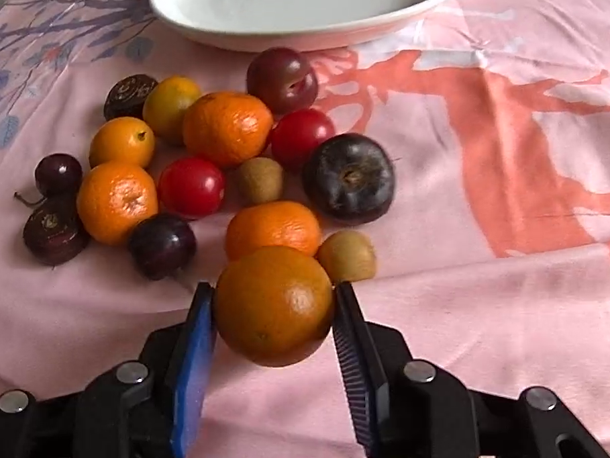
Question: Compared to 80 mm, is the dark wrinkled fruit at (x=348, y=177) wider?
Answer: no

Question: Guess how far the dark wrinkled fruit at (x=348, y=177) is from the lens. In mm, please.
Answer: 175 mm

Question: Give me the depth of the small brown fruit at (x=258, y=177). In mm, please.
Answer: 185 mm

